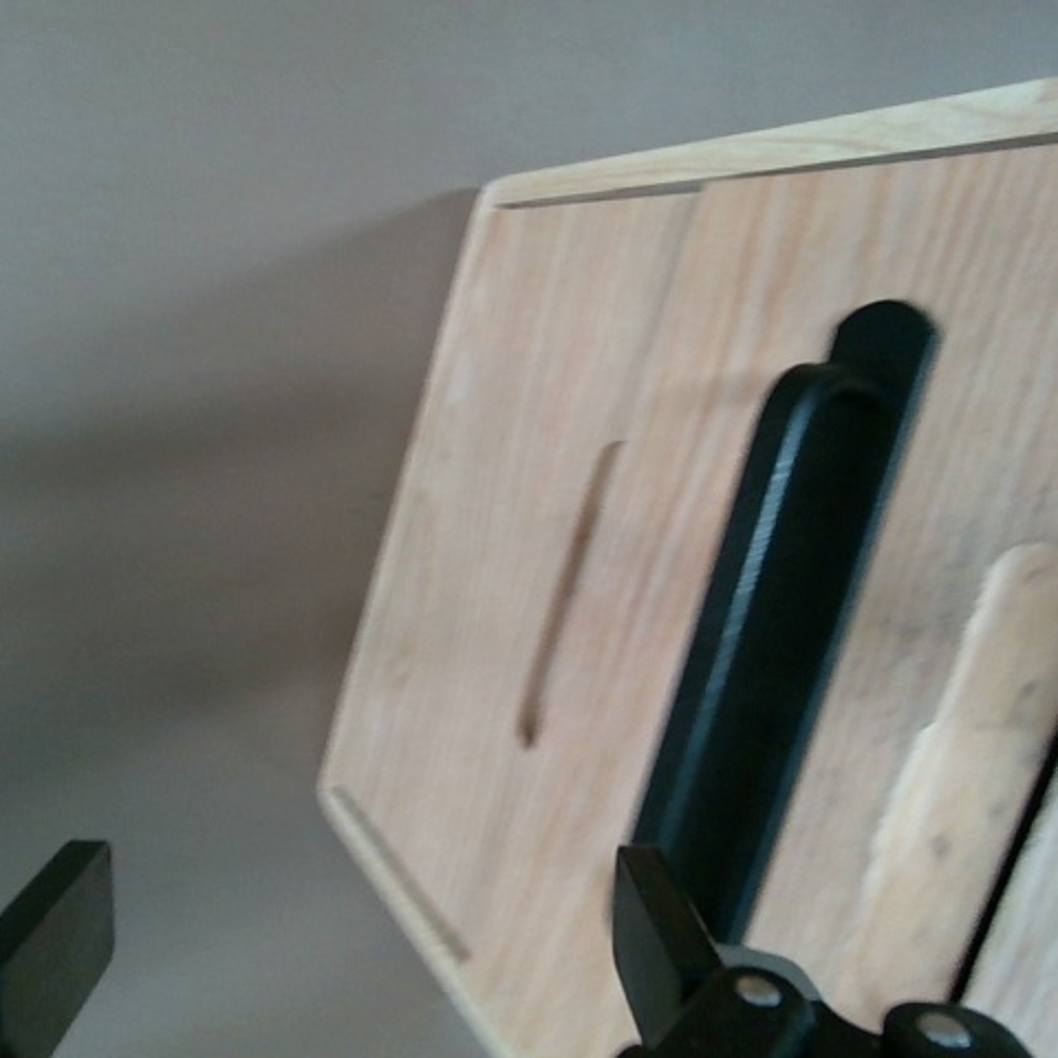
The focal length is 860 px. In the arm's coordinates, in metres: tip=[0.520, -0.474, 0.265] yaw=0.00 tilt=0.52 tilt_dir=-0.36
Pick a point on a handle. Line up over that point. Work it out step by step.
Handle: pixel (834, 424)
Going straight down, the gripper lands at: (105, 485)
Offset right in the picture ≈ 0.125 m
Offset up in the picture ≈ 0.062 m
Picture right, in the arm's axes = (cos(yaw), sin(yaw)) = (cos(0.00), sin(0.00)) = (1.000, 0.000)
Picture up, in the arm's axes = (-sin(yaw), cos(yaw)) = (0.000, 1.000)
Move = offset right × picture right + offset up × picture up = 0.125 × (1.000, 0.000) + 0.062 × (0.000, 1.000) = (0.125, 0.062) m
Target = tip + move = (0.520, -0.474) + (0.125, 0.062) = (0.645, -0.412) m
Distance to move = √(0.125² + 0.062²) = 0.140 m
Lined up already (within 0.02 m)? 0.140 ≥ 0.02, so no
